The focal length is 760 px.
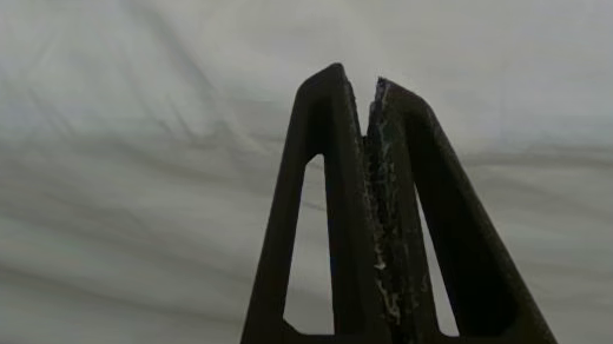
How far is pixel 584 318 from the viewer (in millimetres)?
380

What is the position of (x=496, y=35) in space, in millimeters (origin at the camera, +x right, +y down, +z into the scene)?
(79, -56, 314)

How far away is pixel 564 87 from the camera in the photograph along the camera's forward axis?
1.018 feet

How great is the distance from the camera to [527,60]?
0.312 meters

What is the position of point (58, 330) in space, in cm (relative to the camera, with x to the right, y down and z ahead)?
(-13.3, 8.5, 41.7)

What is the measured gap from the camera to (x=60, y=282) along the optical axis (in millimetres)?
381

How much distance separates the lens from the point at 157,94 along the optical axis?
1.001 feet

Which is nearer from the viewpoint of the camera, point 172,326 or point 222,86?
point 222,86

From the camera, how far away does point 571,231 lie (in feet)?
1.127

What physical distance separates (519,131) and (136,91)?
15.5cm

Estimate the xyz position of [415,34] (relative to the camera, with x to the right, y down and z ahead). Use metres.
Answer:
(0.045, -0.056, 0.312)

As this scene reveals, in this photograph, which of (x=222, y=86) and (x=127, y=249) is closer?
(x=222, y=86)

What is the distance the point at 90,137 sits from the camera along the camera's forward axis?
30.9cm

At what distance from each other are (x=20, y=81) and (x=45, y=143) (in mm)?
26

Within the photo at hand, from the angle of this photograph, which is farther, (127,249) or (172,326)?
(172,326)

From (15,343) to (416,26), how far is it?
10.97 inches

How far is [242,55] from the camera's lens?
0.304 m

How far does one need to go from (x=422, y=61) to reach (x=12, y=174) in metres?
0.176

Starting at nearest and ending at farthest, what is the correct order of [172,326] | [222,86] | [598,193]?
1. [222,86]
2. [598,193]
3. [172,326]

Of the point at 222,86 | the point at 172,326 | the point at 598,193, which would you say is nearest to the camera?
the point at 222,86

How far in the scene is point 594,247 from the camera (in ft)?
1.149

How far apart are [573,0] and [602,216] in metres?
0.095

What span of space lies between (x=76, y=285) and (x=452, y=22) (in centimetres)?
21.6
